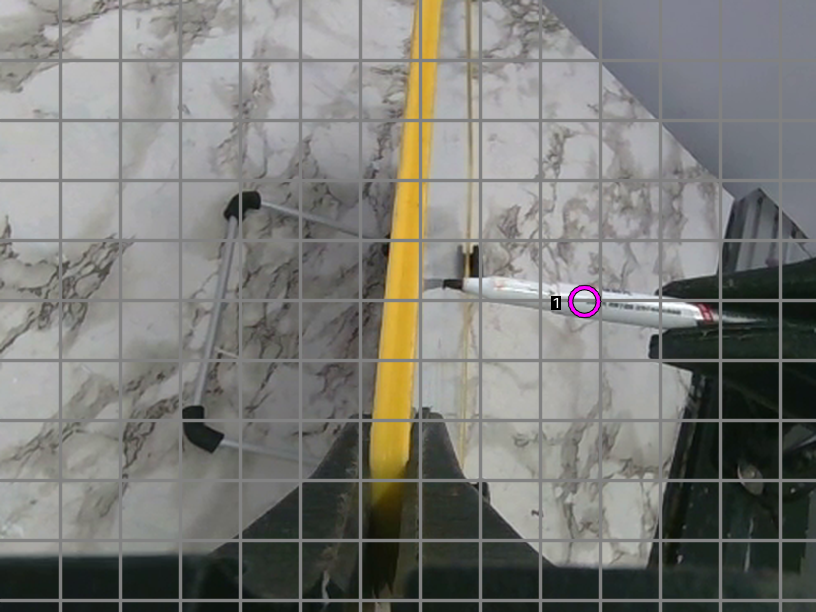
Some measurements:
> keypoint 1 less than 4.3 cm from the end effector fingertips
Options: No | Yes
No
